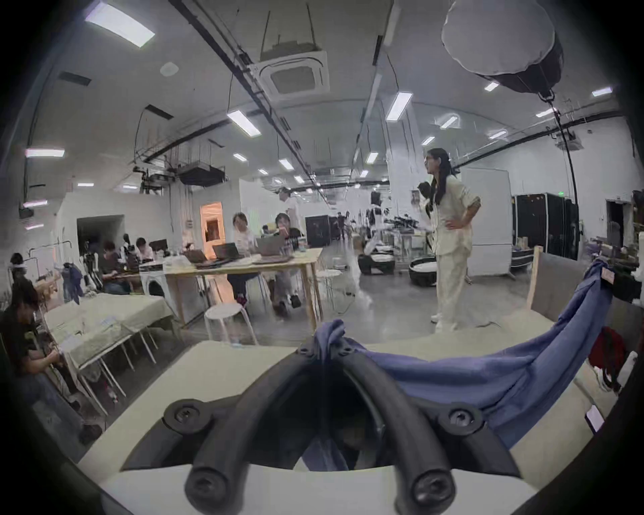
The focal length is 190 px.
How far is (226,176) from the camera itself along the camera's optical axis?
6.16 metres

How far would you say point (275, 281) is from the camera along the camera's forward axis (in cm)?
225.4

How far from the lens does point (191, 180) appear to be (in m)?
5.17

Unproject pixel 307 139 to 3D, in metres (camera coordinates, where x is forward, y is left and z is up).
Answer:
(6.200, 0.583, 4.406)

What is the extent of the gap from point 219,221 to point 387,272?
579.0cm

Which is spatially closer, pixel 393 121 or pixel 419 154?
pixel 393 121

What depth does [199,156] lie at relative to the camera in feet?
16.84

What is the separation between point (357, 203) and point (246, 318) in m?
6.43

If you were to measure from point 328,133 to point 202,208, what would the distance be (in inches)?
209.92

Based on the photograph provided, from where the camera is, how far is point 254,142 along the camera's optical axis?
561.5 centimetres

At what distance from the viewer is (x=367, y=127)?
5342mm

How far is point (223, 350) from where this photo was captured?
2.626 ft

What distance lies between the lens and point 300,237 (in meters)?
2.07

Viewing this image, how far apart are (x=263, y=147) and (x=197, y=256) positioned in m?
5.70

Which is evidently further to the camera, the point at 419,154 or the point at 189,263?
the point at 419,154

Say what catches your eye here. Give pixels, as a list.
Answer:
- shirt (488,376)

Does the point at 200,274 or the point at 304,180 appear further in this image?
the point at 304,180

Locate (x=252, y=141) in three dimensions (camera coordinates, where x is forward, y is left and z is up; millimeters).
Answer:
(5564, 2461, 4066)
